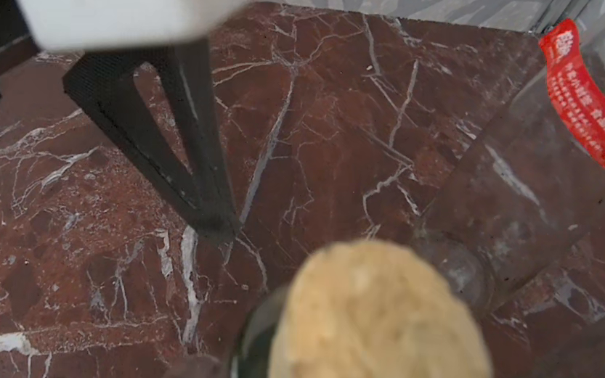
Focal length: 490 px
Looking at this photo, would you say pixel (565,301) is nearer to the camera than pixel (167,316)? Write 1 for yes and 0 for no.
0
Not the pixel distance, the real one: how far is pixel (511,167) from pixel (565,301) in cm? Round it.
About 18cm, straight-line.
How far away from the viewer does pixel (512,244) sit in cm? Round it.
32cm.
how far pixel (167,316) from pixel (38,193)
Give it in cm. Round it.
Around 14cm.
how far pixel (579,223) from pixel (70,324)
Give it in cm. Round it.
30cm or so.
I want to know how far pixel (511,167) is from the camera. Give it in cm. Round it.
I'd estimate 30cm.
